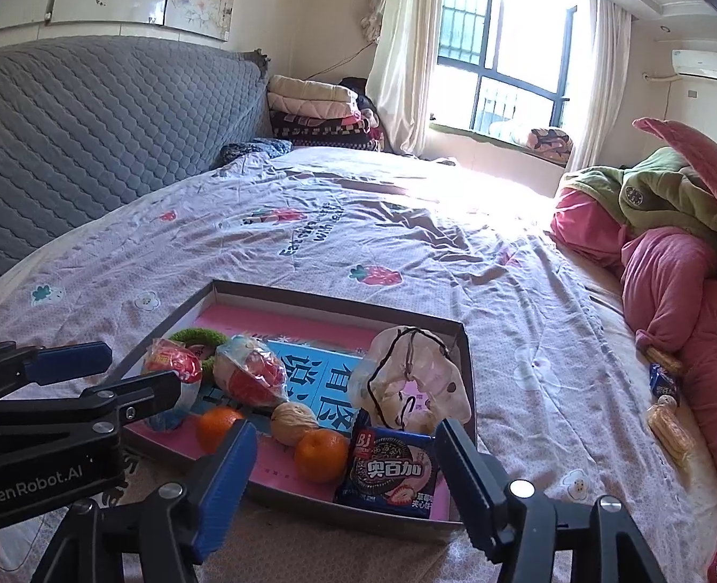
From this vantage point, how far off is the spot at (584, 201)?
738 mm

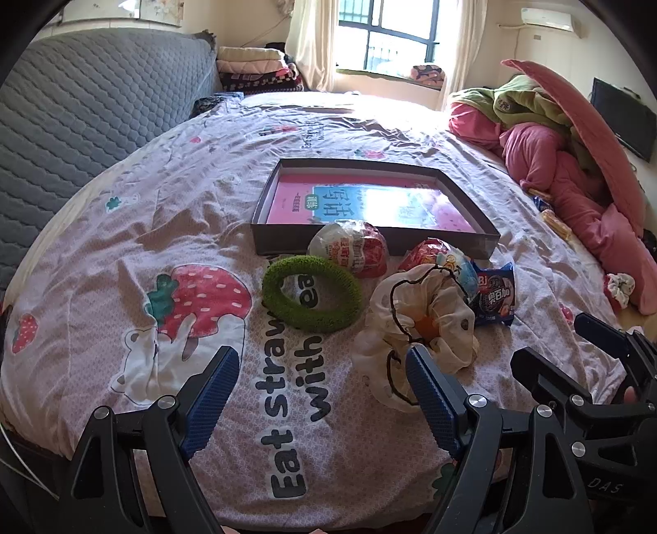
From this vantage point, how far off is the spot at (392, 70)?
2316 mm

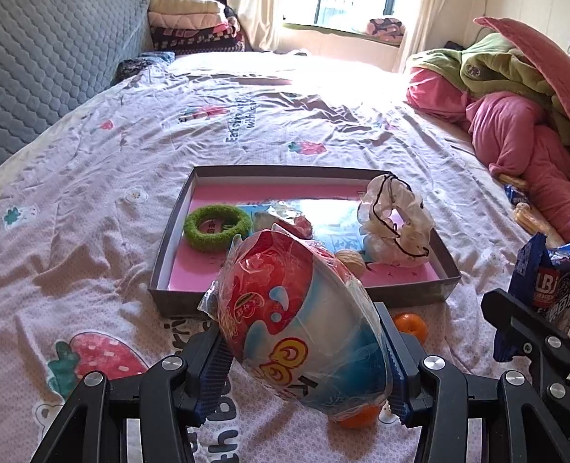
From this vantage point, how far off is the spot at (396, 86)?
1069 mm

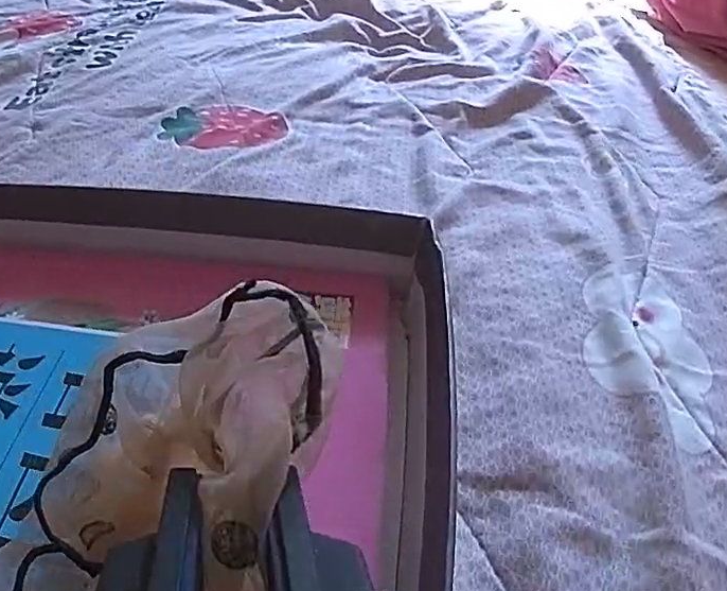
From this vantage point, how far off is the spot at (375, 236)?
256 mm

